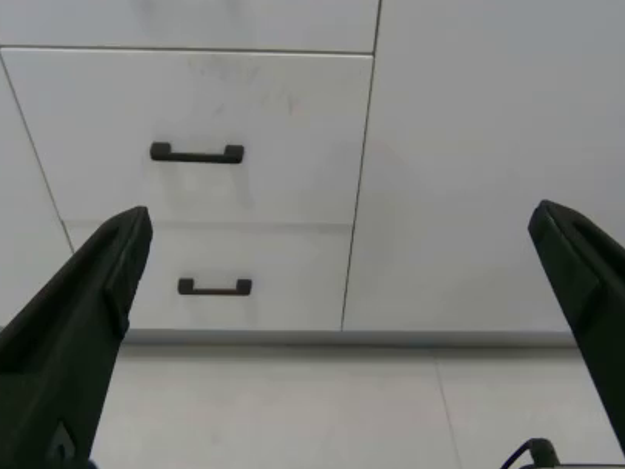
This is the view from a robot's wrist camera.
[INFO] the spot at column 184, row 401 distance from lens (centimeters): 78.7
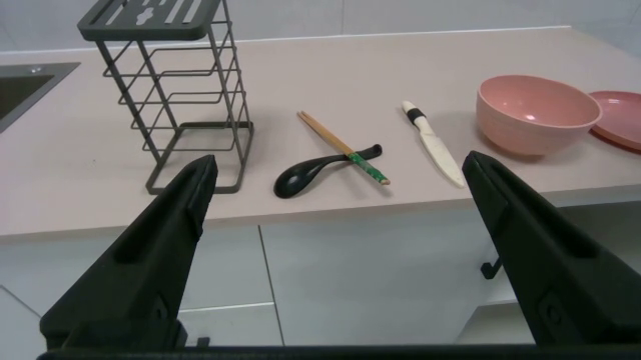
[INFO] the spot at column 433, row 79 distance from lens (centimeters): 65.1
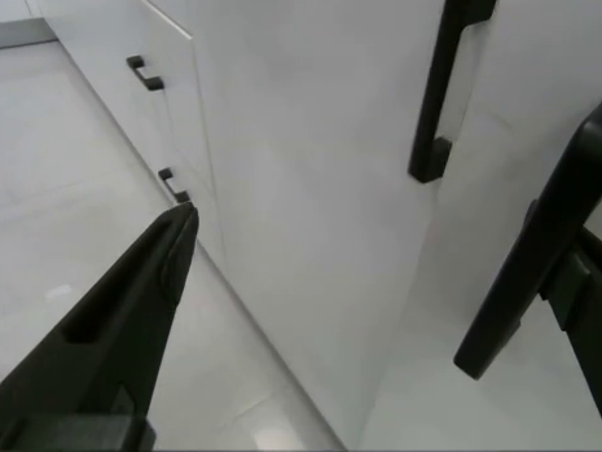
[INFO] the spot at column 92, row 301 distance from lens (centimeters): 8.6
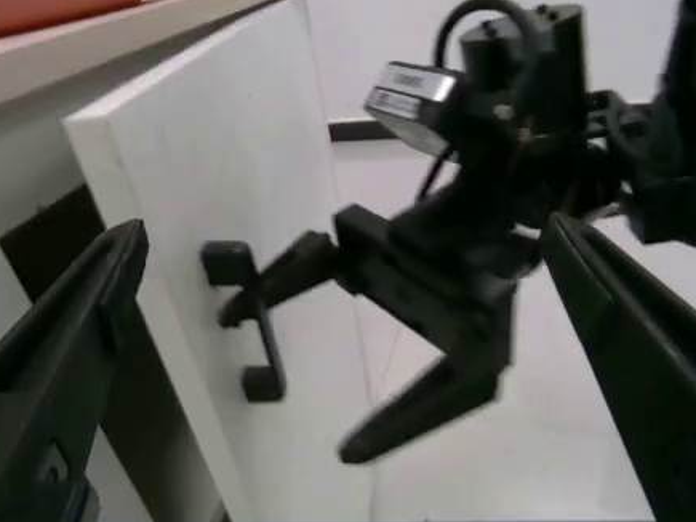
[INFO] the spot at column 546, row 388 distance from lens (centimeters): 101.5
